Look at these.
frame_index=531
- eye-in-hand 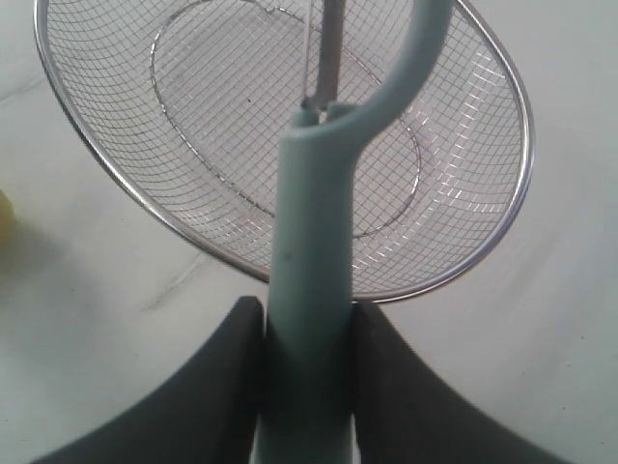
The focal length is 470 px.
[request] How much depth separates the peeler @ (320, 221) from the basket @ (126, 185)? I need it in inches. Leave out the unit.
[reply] 5.6
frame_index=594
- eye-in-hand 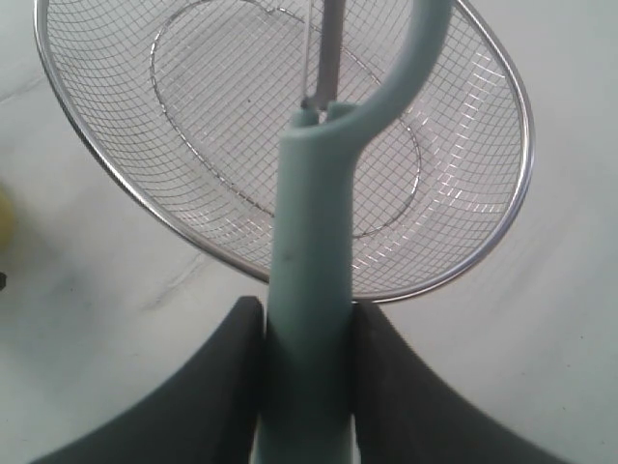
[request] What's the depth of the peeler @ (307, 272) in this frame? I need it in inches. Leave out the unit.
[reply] 4.0
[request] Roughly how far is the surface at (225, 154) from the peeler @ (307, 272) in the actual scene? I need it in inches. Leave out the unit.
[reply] 8.8
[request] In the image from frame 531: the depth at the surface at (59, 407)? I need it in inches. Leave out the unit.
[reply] 10.8
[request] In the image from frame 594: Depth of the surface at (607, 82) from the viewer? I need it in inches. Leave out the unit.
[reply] 12.8
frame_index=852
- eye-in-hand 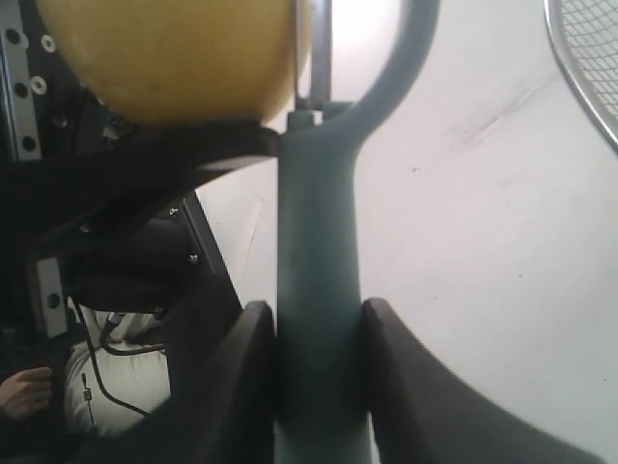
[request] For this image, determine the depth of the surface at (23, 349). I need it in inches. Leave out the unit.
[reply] 5.1
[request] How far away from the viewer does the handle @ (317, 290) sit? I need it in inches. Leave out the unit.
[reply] 3.9
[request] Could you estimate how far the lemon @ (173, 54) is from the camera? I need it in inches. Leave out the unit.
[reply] 3.5
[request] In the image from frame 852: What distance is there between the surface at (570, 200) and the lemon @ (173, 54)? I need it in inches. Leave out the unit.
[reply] 8.4
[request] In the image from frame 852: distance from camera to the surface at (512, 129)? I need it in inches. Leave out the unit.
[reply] 10.4
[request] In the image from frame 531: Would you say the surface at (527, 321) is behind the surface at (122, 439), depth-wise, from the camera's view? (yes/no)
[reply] Yes
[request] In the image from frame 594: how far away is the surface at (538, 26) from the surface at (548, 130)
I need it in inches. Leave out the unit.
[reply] 3.1
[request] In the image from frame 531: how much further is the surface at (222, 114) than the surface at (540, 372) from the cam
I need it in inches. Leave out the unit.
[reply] 1.7
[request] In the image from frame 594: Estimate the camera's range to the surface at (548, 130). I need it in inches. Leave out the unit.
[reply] 12.5
